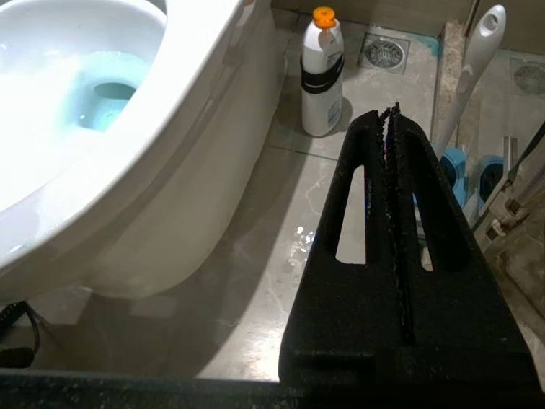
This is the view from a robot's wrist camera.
how wide is the white bottle at pixel [321, 73], more than 110mm? Yes or no? Answer: No.
What's the camera's distance to the white bottle at pixel [321, 73]? No need to be exact. Answer: 730mm.
